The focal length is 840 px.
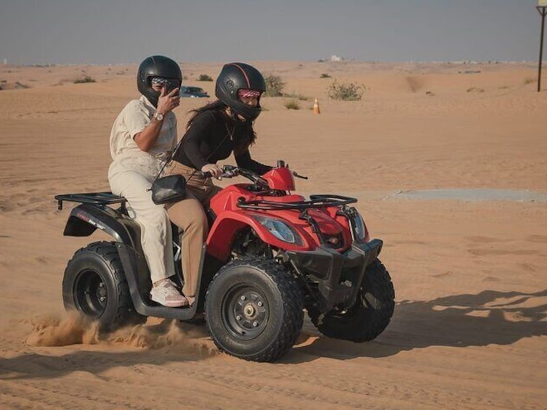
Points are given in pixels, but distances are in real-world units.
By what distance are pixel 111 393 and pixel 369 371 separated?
1.70 meters

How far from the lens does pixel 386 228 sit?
11629 millimetres

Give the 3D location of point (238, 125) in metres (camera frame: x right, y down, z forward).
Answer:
(-0.26, -0.60, 6.36)

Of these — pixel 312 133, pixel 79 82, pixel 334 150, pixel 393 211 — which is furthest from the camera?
pixel 79 82

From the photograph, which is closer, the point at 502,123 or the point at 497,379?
the point at 497,379

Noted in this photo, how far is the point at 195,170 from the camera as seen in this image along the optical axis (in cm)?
632

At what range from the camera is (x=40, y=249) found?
10.2m

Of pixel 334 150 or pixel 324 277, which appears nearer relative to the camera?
pixel 324 277

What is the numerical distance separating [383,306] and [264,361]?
1.06 m

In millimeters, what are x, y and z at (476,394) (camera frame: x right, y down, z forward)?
(1243, 1158, 5132)

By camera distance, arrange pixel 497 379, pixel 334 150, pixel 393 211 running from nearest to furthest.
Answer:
pixel 497 379 < pixel 393 211 < pixel 334 150

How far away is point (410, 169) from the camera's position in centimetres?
1882

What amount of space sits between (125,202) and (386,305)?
2.22 m

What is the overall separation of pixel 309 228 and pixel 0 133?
22.0 m

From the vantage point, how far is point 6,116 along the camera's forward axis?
32.5 m

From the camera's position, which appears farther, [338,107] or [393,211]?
[338,107]

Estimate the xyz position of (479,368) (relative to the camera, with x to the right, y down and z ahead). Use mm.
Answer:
(1414, 1124, 5778)

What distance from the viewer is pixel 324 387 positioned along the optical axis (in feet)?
16.9

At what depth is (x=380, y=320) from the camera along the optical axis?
622 cm

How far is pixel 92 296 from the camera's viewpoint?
6.86 meters

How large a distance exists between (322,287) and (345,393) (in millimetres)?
871

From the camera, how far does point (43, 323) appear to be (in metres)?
6.64

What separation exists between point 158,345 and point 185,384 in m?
1.21
